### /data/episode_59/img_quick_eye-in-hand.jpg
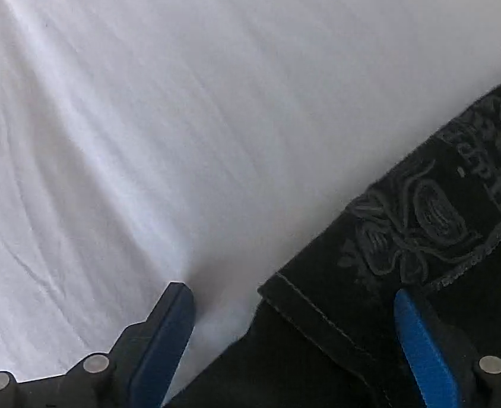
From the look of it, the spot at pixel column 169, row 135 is 15.6 cm from the camera.
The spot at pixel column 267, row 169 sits 15.3 cm from the camera.
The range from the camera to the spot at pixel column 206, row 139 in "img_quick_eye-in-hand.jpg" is 15.6 cm.
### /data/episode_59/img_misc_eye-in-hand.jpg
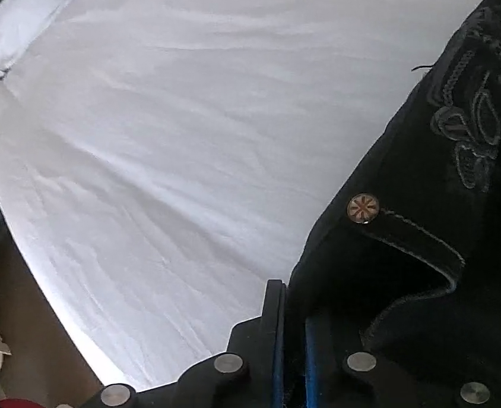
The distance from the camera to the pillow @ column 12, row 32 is 87.2 cm.
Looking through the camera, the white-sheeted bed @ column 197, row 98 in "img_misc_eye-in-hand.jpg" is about 38.6 cm away.
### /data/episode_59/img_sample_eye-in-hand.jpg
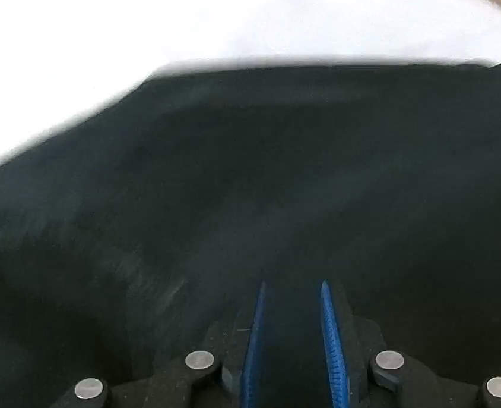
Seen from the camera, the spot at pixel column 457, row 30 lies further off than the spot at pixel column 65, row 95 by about 19.9 cm.
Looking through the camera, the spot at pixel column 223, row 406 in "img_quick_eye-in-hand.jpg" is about 13.5 cm away.
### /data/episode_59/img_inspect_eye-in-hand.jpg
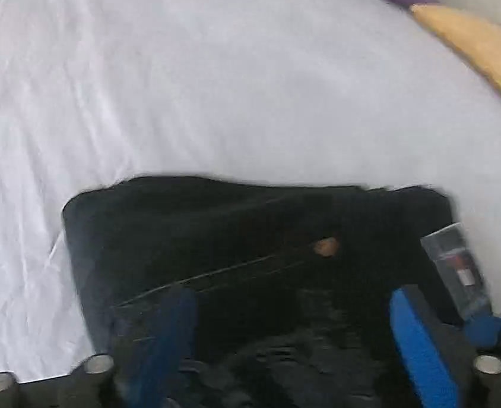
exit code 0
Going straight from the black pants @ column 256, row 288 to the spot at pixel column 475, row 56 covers 77.1 cm.
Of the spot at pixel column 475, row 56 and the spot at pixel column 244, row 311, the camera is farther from the spot at pixel column 475, row 56.
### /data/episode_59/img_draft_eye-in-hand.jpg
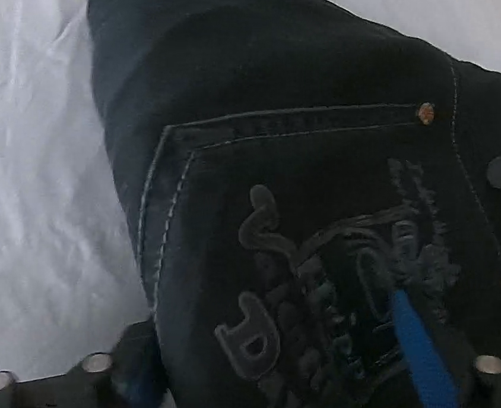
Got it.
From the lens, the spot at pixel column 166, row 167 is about 9.8 cm away.
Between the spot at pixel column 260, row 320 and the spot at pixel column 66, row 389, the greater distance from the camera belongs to the spot at pixel column 260, row 320.
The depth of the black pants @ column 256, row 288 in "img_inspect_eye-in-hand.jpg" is 18.2 cm.
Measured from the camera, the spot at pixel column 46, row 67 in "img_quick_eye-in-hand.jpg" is 16.9 cm away.
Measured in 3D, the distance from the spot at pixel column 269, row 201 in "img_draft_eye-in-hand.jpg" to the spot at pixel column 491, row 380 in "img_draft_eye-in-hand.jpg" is 7.3 cm.
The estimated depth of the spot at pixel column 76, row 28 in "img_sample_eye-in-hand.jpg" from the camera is 32.9 cm.
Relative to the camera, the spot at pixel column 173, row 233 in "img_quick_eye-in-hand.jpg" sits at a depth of 14.9 cm.
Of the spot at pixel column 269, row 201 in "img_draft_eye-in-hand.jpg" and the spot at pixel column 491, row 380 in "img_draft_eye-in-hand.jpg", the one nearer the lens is the spot at pixel column 491, row 380 in "img_draft_eye-in-hand.jpg".
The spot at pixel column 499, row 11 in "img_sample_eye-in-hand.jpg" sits 60.8 cm from the camera.
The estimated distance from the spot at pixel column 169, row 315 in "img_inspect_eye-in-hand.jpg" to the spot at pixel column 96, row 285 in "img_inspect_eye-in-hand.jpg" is 8.6 cm.
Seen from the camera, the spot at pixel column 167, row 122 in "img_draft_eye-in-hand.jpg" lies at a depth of 10.1 cm.
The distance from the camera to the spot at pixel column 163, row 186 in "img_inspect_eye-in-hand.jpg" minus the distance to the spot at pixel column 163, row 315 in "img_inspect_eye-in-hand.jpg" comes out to 11.3 cm.
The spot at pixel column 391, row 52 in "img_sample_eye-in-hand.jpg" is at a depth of 38.0 cm.
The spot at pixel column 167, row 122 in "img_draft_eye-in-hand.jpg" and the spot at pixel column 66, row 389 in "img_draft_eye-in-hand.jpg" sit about 7.3 cm from each other.
